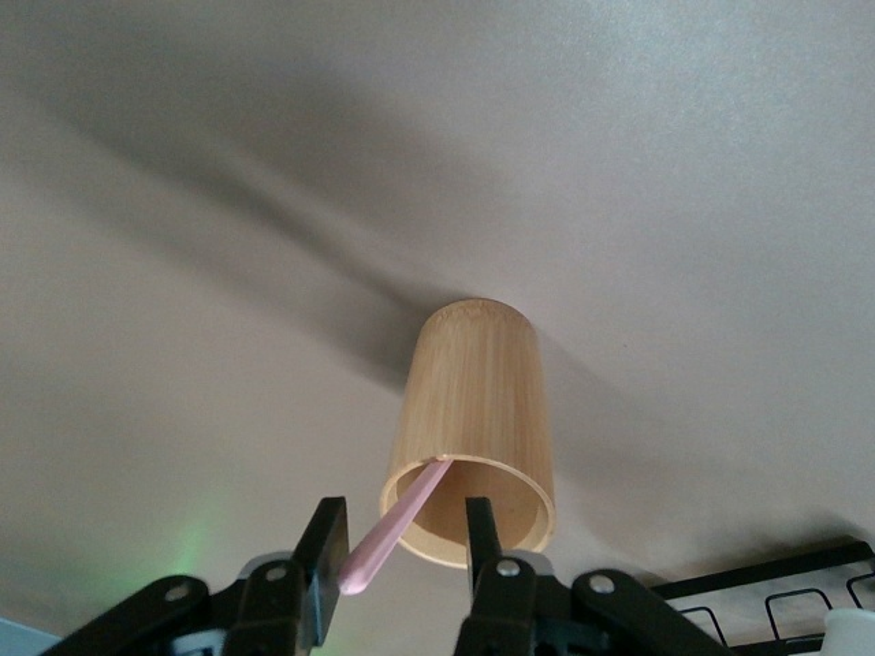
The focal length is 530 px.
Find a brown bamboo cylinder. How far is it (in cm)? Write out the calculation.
Location: (477, 397)
Edges: (398, 433), (548, 433)
Span in pixels = 548 - 398 = 150 px
Physical span ≈ 7.1 cm
Distance = focal length * physical span / span in pixels = 530 * 7.1 / 150 = 25.1 cm
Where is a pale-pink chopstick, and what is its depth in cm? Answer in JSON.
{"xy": [397, 526], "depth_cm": 16.1}
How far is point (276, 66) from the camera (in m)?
0.253
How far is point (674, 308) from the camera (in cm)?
30.5
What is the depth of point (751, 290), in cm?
29.3
